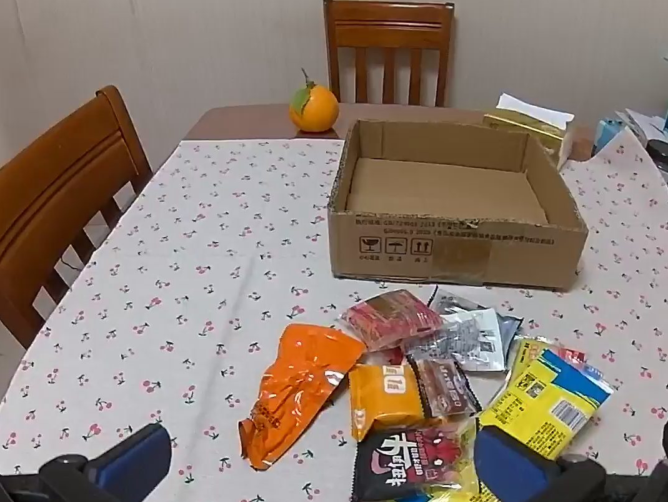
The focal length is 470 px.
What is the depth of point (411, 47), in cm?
120.5
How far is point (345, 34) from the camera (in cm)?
120.3
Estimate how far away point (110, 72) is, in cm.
140.6
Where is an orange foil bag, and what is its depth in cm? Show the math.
Position in the image: (316, 357)
Edge pixels: (264, 373), (317, 412)
Size in pixels = √((317 - 264)² + (412 - 373)²) = 66 px
Actual size ≈ 5.3 cm
Depth = focal length × actual size / size in pixels = 470 × 5.3 / 66 = 37.7 cm
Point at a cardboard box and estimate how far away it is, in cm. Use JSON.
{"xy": [427, 201], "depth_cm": 54.1}
